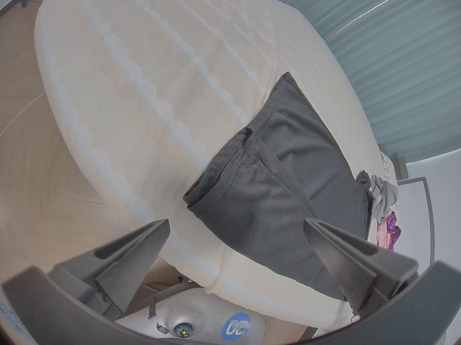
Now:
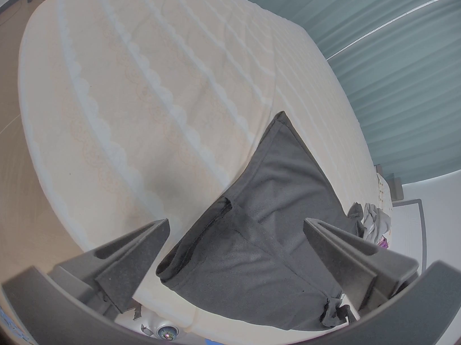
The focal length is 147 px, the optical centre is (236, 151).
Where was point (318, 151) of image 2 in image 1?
[323, 113]
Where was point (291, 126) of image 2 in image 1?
[296, 86]
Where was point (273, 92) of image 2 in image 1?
[277, 57]
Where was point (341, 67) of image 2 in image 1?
[338, 48]
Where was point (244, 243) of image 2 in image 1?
[266, 173]
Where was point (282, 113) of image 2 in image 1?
[287, 73]
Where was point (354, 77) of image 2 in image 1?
[353, 57]
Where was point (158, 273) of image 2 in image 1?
[185, 197]
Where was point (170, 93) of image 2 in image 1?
[191, 47]
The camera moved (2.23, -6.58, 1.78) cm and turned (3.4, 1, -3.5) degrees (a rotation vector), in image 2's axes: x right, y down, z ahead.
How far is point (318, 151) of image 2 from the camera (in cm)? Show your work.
Same point in image 1: (323, 113)
Lens distortion: too large to triangulate
Estimated depth ≈ 33.8 cm
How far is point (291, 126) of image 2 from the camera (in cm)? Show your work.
Same point in image 1: (296, 86)
Lens distortion: too large to triangulate
Estimated depth ≈ 27.3 cm
